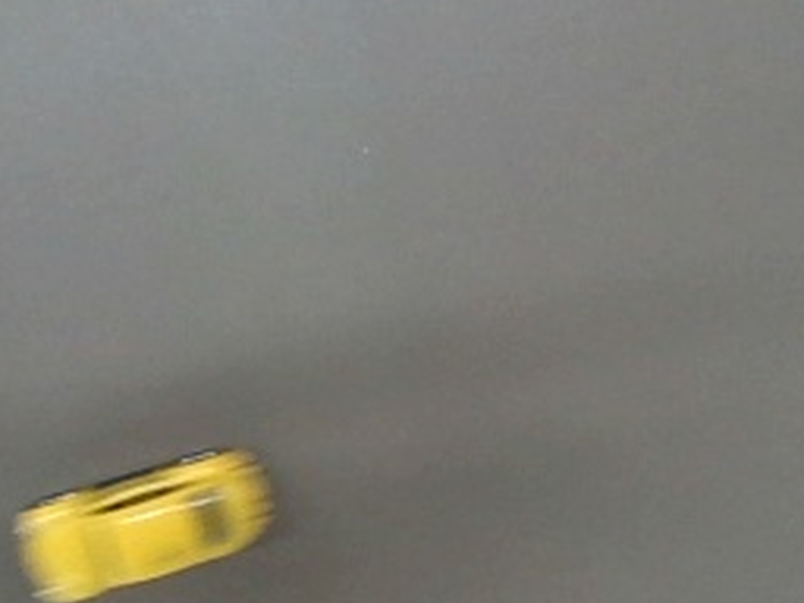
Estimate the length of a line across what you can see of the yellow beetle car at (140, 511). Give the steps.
Physical size ≈ 4.5 cm
Endpoints: (130, 476), (160, 575)
Size in the image = √((160 - 130)² + (575 - 476)²) = 103 px
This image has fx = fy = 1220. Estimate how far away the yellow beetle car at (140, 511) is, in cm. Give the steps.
Distance = focal length × physical size / size in the image = 1220 × 4.5 / 103 = 53.3 cm
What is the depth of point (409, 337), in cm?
55.4
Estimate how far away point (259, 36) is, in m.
0.54
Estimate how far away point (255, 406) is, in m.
0.56
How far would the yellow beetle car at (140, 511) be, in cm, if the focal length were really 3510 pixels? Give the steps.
Distance = focal length × physical size / size in the image = 3510 × 4.5 / 103 = 153.3 cm
